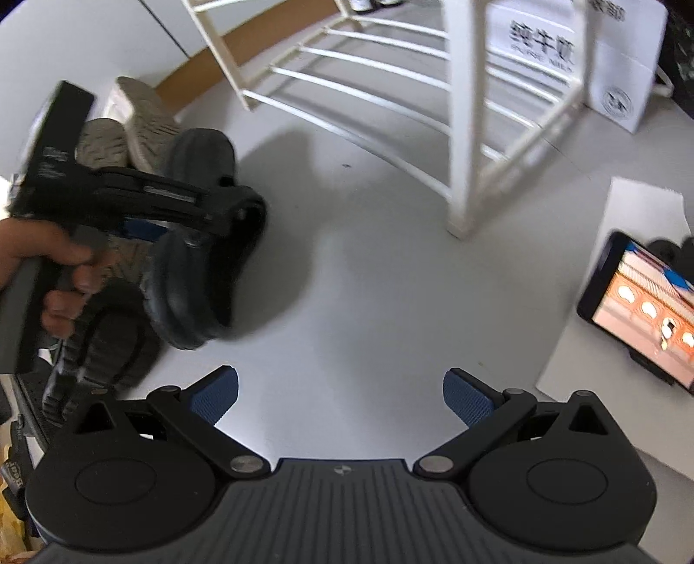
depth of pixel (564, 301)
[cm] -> 22.5
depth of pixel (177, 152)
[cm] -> 28.8
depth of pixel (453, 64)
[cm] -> 12.9
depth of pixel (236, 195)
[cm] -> 27.3
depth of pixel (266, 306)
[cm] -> 31.2
